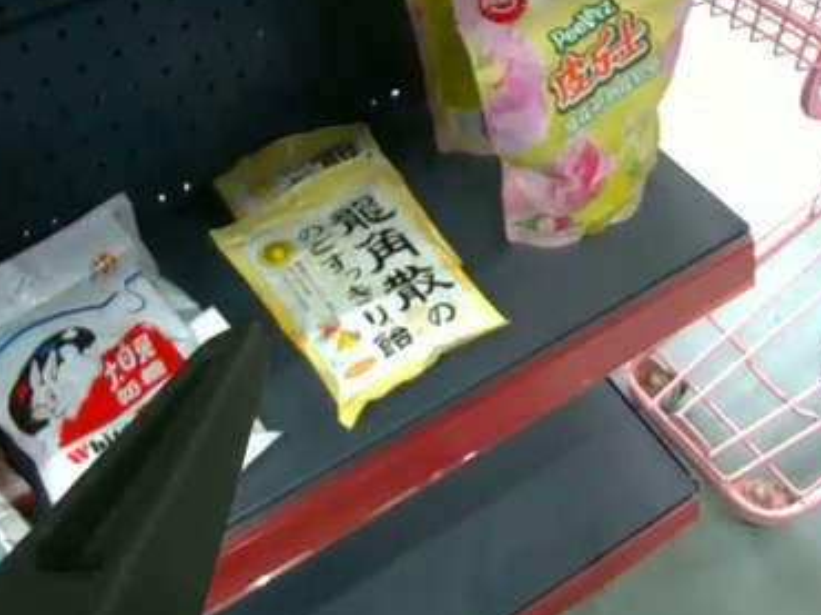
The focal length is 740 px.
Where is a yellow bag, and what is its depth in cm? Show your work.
Position in the image: (342, 256)
Opposite edges: (285, 329), (434, 225)
Apparent size = √((434 - 285)² + (329 - 225)²) = 182 px
Actual size ≈ 13.4 cm
Depth = focal length · actual size / apparent size = 740 · 13.4 / 182 = 54.5 cm
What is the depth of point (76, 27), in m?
0.473
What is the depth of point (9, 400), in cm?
44.6
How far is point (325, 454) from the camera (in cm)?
47.3
